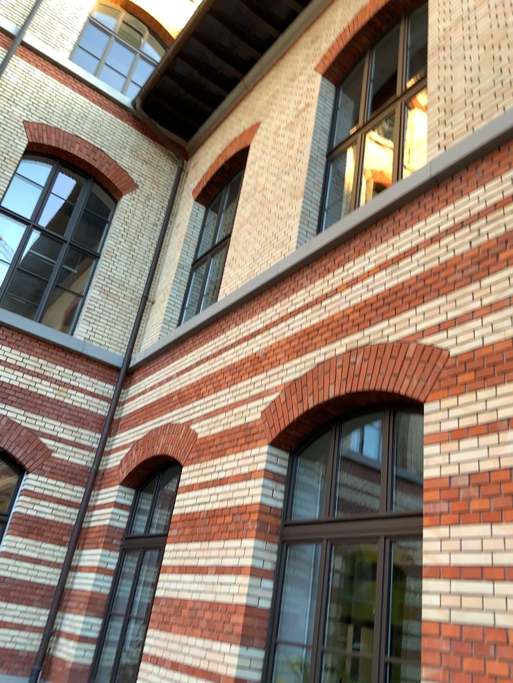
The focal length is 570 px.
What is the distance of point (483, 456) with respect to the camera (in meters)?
3.19

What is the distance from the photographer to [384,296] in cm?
454

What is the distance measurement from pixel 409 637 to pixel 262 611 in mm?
1248

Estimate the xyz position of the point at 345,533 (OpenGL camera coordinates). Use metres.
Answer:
(0.65, -1.45, -4.13)

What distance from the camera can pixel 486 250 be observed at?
3.78m

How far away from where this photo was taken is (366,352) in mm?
4453

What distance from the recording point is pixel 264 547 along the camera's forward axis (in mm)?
4625

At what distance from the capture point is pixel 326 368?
4797mm

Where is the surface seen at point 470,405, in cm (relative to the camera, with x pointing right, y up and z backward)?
(129, -43, -342)

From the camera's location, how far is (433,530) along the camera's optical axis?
3.26 m

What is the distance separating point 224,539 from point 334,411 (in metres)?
1.50

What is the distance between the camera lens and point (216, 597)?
4680 millimetres

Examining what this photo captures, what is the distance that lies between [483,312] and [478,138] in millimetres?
1442

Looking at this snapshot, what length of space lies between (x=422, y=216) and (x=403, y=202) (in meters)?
0.34

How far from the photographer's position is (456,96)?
4.57 meters

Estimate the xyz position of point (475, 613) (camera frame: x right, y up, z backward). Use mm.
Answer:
(1108, -1407, -2857)
